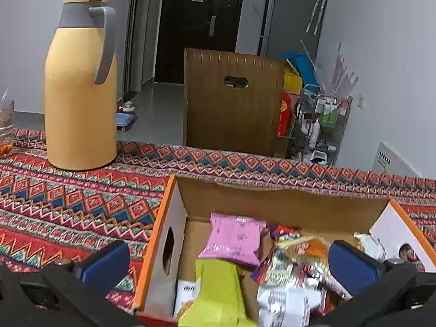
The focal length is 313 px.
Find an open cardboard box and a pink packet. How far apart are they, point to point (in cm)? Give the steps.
Open cardboard box: at (277, 199), depth ≈ 42.7 cm
Pink packet: at (235, 234), depth ≈ 38.9 cm
Difference in the image plane ≈ 7.1 cm
Depth difference = 42.7 - 38.9 = 3.8 cm
Total distance = √(difference in the image plane² + depth difference²) = √(7.1² + 3.8²) = 8.1 cm
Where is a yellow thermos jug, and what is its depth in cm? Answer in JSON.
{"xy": [80, 88], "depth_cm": 45.4}
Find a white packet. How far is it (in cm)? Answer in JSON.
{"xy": [283, 303], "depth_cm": 26.8}
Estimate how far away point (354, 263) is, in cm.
11.5
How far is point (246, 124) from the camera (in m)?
1.192
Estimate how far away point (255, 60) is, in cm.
115.9
